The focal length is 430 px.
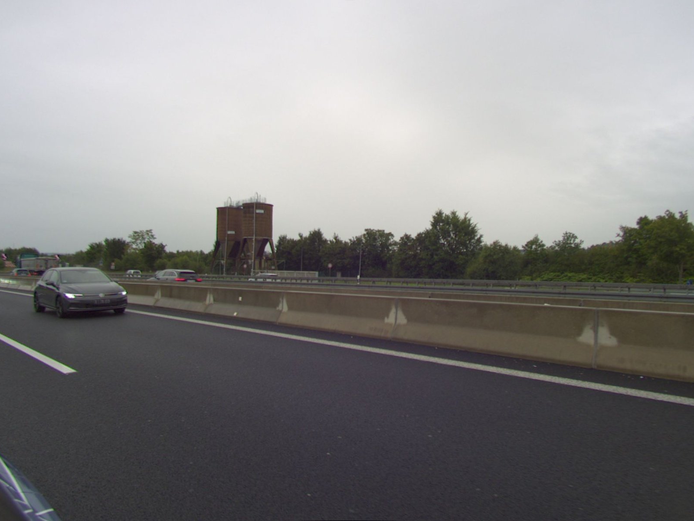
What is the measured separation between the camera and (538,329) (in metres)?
6.65

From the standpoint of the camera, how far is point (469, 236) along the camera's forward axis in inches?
2664

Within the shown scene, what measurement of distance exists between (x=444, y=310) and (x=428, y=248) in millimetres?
63925

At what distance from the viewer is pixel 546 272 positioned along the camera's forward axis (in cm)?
7474

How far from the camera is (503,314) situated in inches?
276

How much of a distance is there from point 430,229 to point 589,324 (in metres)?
64.2

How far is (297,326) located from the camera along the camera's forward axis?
10105mm

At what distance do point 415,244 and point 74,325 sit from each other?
66.1m

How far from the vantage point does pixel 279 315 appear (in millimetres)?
10797

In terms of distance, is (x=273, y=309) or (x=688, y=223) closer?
(x=273, y=309)

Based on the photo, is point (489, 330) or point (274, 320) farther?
point (274, 320)

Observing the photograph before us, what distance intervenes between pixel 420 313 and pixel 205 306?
7.71 meters

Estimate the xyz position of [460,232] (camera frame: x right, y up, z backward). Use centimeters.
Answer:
(1771, 415, -6692)

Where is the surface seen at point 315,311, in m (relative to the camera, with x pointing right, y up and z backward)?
(-0.70, -1.14, -9.96)

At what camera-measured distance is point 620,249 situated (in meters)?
66.3

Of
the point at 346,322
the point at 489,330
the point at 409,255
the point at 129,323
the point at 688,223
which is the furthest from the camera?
the point at 409,255

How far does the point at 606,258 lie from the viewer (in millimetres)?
67728

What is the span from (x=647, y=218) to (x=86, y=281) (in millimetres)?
74006

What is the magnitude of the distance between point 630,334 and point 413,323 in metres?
3.50

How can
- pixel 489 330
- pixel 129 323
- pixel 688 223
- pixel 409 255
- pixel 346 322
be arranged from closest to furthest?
pixel 489 330 < pixel 346 322 < pixel 129 323 < pixel 688 223 < pixel 409 255

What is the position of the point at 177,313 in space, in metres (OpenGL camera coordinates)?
(-5.32, -1.61, -13.66)

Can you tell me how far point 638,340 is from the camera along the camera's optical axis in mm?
5769

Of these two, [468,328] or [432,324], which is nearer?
[468,328]
